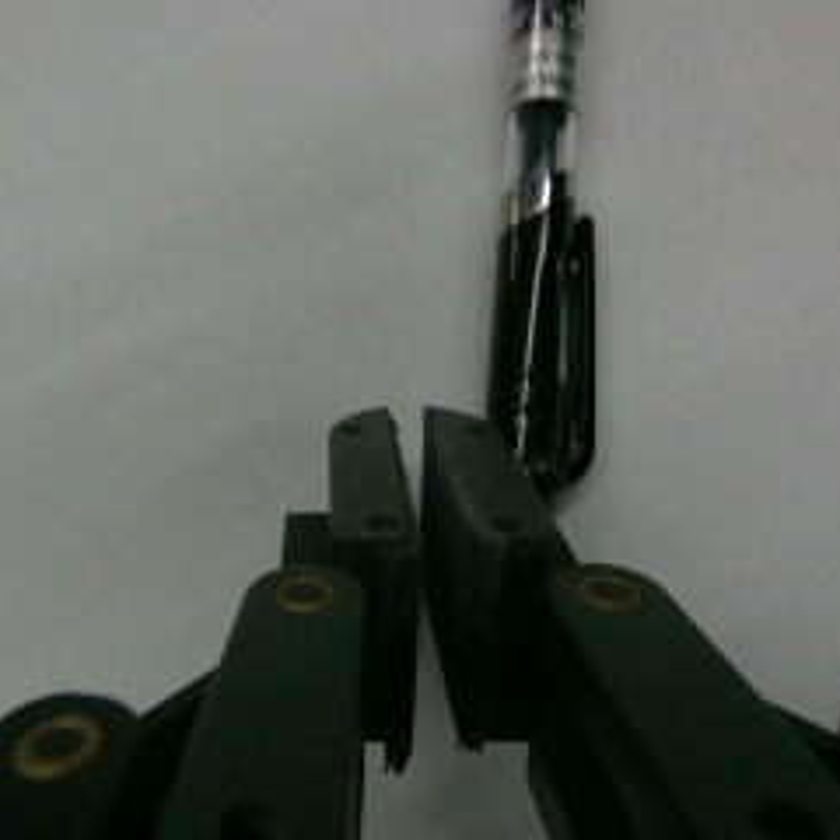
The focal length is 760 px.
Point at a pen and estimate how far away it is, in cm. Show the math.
Location: (540, 390)
Endpoints: (498, 248), (589, 248)
Apparent size = 589 - 498 = 91 px
True size ≈ 1.4 cm
Depth = focal length · true size / apparent size = 760 · 1.4 / 91 = 11.7 cm
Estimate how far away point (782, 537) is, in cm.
10.8
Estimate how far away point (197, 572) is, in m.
0.121
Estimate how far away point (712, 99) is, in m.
0.126
